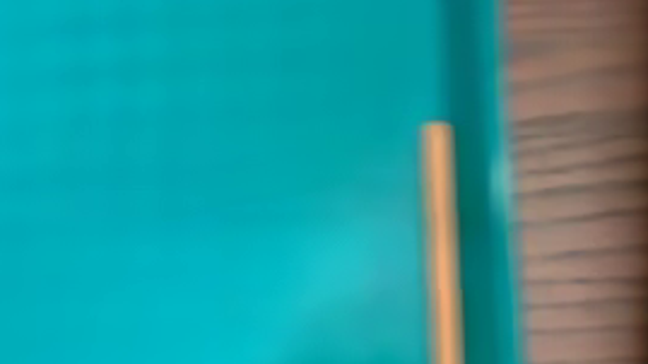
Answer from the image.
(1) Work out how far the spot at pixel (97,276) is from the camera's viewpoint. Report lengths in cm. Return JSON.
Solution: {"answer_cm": 24.1}
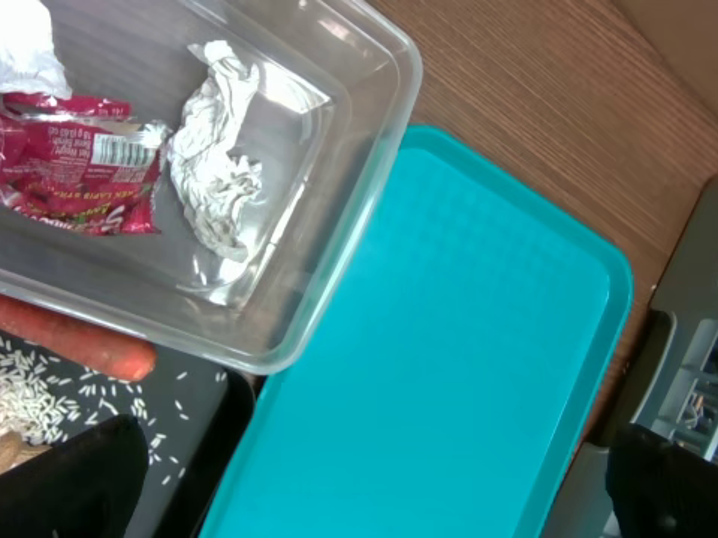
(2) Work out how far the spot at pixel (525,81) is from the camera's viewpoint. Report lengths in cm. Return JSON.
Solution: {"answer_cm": 40.0}
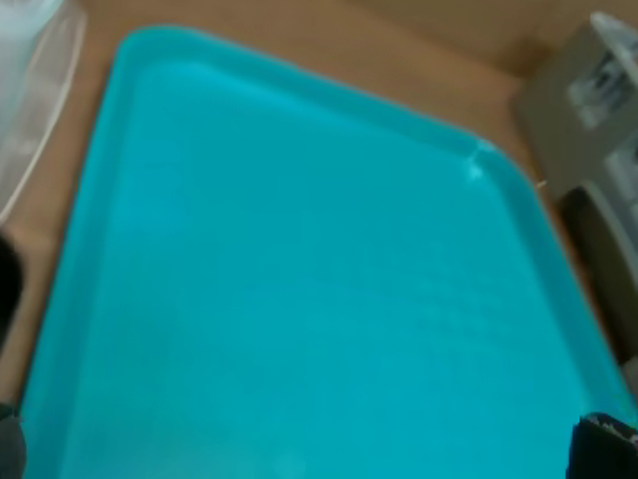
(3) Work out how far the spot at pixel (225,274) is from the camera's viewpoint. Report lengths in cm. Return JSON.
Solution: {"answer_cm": 26.7}
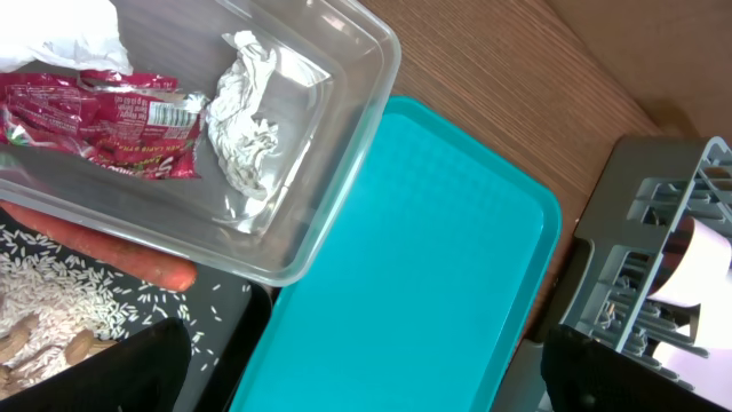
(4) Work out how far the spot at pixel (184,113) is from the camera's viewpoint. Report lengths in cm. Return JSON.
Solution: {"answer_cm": 26.6}
